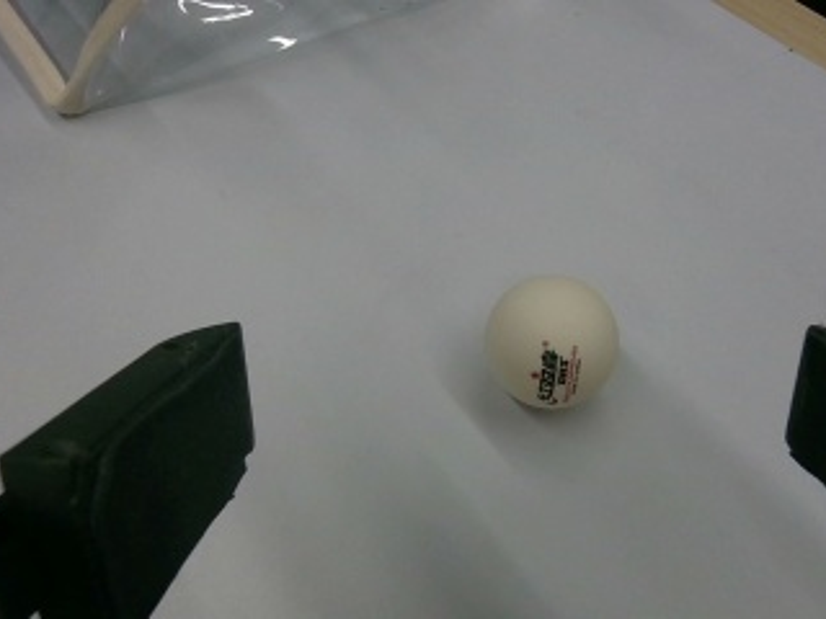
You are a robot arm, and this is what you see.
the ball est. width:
3.7 cm
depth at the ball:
15.0 cm
